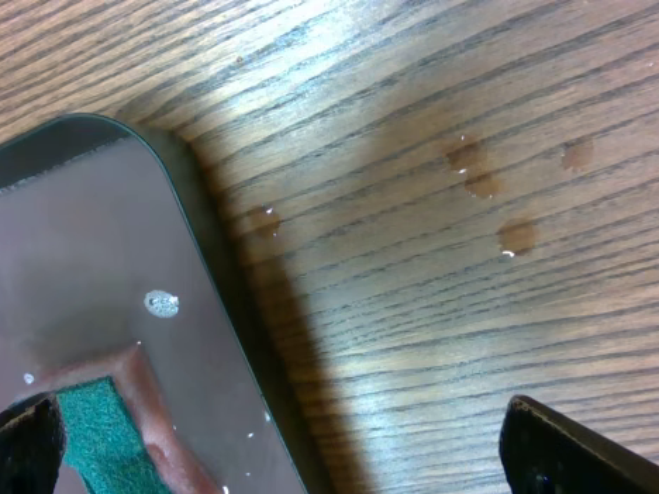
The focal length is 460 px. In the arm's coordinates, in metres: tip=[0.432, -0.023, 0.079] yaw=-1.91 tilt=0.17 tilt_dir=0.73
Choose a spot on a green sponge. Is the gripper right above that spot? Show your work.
Green sponge: pixel (107, 456)
Spot straight below the gripper: (314, 268)
Offset right in the picture ≈ -0.086 m
Offset up in the picture ≈ -0.089 m
Picture right, in the arm's axes = (cos(yaw), sin(yaw)) = (cos(-1.91), sin(-1.91)) = (-0.333, -0.943)
Picture up, in the arm's axes = (-sin(yaw), cos(yaw)) = (0.943, -0.333)
Move = offset right × picture right + offset up × picture up = -0.086 × (-0.333, -0.943) + (-0.089) × (0.943, -0.333) = (-0.055, 0.111) m
New position = tip + move = (0.432, -0.023) + (-0.055, 0.111) = (0.377, 0.088) m
Distance to move = √((-0.055)² + 0.111²) = 0.124 m
Lined up (within 0.02 m)? 0.124 ≥ 0.02, so no
